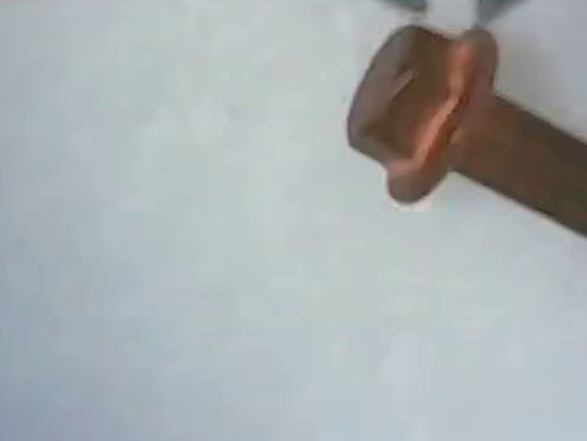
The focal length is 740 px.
Question: i need the depth for the surface at (158, 296)
Answer: Estimated at 0.170 metres.

Question: How far away from the viewer does the surface at (257, 292) sit?
Answer: It's roughly 0.174 metres from the lens.

Question: Estimate how far from the lens the surface at (46, 23) is.
Answer: Its depth is about 0.184 metres.

Question: How far is the surface at (257, 292) from the surface at (46, 23)?
Answer: Approximately 0.088 metres.

